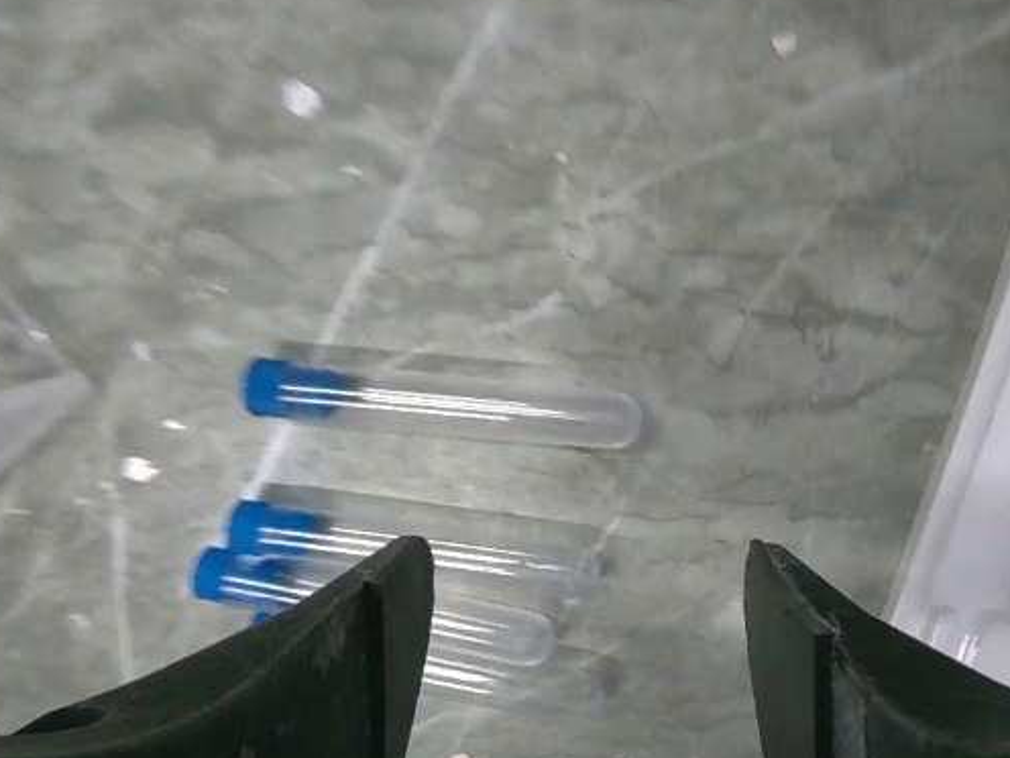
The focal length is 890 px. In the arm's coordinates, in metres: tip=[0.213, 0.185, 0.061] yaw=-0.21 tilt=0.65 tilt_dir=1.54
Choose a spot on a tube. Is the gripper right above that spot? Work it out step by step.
Tube: at (400, 402)
Going straight down, the gripper lands at: (627, 488)
Error right in the picture ≈ -0.050 m
Error up in the picture ≈ 0.018 m
Picture right, in the arm's axes = (cos(yaw), sin(yaw)) = (cos(-0.21), sin(-0.21)) = (0.978, -0.208)
Picture up, in the arm's axes = (-sin(yaw), cos(yaw)) = (0.208, 0.978)
Move = error right · picture right + error up · picture up = -0.050 · (0.978, -0.208) + 0.018 · (0.208, 0.978) = (-0.045, 0.028) m
New position = tip + move = (0.213, 0.185) + (-0.045, 0.028) = (0.168, 0.213) m
Length of the move = √((-0.045)² + 0.028²) = 0.053 m
Lined up (within 0.02 m)? 0.053 ≥ 0.02, so no
